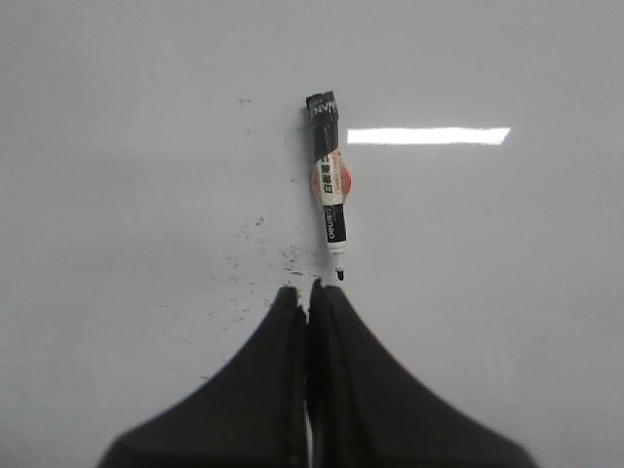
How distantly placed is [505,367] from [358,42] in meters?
0.278

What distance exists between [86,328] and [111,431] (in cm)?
9.0

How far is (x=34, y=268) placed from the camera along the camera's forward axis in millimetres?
376

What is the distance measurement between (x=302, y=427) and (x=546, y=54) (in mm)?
358

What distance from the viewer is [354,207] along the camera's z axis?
370mm

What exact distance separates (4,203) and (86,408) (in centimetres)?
17.6

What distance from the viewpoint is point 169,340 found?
1.260ft

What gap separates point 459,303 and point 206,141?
234 mm

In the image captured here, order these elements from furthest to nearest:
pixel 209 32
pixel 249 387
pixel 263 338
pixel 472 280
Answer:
pixel 472 280, pixel 209 32, pixel 263 338, pixel 249 387

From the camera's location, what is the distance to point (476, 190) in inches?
14.45

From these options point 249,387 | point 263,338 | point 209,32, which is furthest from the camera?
point 209,32

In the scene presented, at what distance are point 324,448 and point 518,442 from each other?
1.245 feet

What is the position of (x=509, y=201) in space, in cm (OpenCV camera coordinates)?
(15.1, -0.8, 36.8)

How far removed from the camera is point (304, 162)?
0.365 m

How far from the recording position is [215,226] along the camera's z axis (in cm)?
37.1

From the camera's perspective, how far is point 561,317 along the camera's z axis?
0.379m

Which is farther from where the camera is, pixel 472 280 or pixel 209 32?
pixel 472 280

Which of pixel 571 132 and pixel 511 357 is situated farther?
pixel 511 357

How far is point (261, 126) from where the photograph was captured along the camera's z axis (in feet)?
1.184

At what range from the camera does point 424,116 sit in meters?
0.360

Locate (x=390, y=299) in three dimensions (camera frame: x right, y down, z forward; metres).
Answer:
(0.062, 0.069, 0.379)

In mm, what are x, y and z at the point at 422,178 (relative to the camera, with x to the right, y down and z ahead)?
(84, -26, 366)

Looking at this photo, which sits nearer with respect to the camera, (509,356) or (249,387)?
(249,387)
